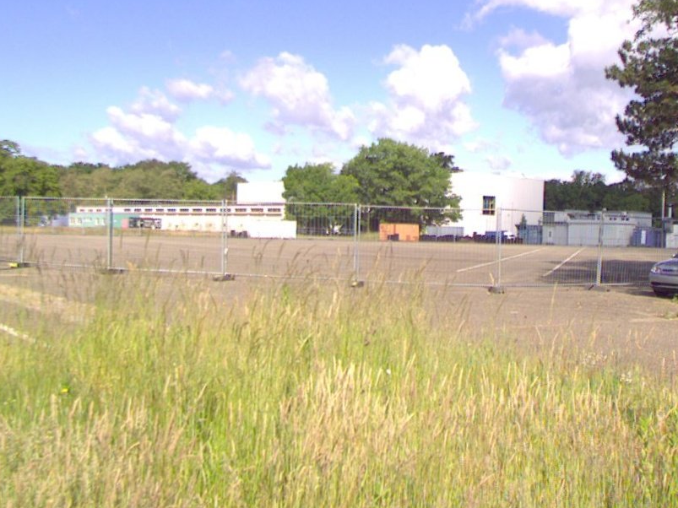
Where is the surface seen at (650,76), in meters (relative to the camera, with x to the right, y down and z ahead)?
(9.38, -5.14, 24.60)

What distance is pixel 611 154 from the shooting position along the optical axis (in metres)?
24.8

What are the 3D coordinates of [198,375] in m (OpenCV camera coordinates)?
(-0.91, 0.77, 5.60)

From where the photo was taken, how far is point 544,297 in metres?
18.5

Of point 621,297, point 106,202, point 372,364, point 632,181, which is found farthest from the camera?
point 632,181

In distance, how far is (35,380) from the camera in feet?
15.6

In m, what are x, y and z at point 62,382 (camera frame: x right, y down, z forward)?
(-1.68, 0.76, 5.26)

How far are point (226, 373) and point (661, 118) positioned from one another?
21341 millimetres

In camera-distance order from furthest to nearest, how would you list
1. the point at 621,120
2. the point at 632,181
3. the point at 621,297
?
the point at 621,120
the point at 632,181
the point at 621,297

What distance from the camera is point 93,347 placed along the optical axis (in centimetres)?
506

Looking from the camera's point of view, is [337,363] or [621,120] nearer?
[337,363]

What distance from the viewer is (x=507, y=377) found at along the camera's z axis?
660 centimetres

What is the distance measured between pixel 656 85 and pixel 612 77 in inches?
68.8

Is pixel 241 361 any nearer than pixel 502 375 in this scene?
Yes

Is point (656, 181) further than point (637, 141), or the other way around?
point (637, 141)

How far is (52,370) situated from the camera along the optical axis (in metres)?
5.16

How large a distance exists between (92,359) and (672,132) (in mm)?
22060

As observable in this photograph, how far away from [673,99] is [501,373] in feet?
62.6

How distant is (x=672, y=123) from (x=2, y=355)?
72.0 ft

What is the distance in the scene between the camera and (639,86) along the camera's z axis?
23.7 m

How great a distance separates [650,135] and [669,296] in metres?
6.39

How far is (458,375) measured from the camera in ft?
21.9

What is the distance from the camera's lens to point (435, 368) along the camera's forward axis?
659 centimetres
